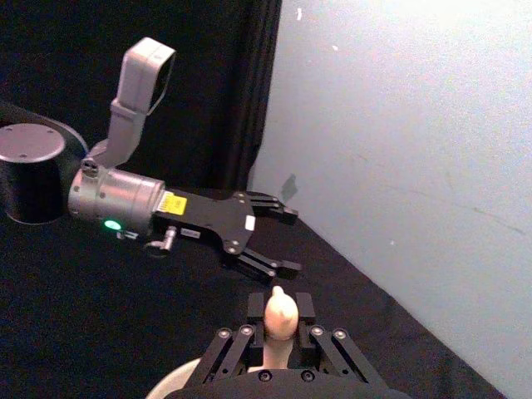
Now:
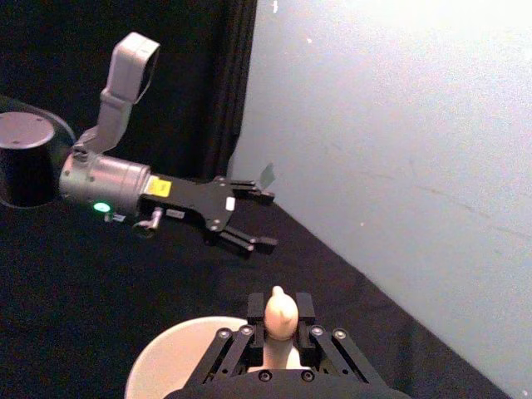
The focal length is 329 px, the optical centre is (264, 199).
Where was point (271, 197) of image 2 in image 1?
[294, 215]
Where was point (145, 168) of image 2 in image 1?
[159, 183]
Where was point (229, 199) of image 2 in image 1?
[248, 217]
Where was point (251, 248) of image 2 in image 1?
[272, 273]
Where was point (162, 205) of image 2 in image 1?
[176, 224]
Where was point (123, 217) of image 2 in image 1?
[136, 235]
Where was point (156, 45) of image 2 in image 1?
[171, 51]
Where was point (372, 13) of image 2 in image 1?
[404, 17]
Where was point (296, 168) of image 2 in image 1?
[319, 180]
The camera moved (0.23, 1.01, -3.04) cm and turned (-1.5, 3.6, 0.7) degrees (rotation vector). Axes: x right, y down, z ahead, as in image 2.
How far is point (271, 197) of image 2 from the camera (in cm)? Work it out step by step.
Same point in image 1: (294, 215)
Lens distortion: small
Corrected for the turn = (294, 215) rotated by (1.5, -3.6, -0.7) degrees = (273, 206)
Shift in y = 206 - 197 = 9 px, too small to triangulate
Estimated depth ≈ 39.6 cm
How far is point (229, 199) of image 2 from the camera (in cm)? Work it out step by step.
Same point in image 1: (248, 217)
Lens distortion: small
Corrected for the turn = (248, 217) rotated by (1.5, -3.6, -0.7) degrees = (227, 209)
Shift in y = 209 - 199 = 10 px
Pixels from centre = 209 - 199 = 10 px
Depth = (focal length · move down - pixels from centre · move ahead) / shift = (329 · 1.01 - 10 · (-3.04)) / 10 = (332.29 - (-30.4)) / 10 = 362.69 / 10 = 36.3 cm
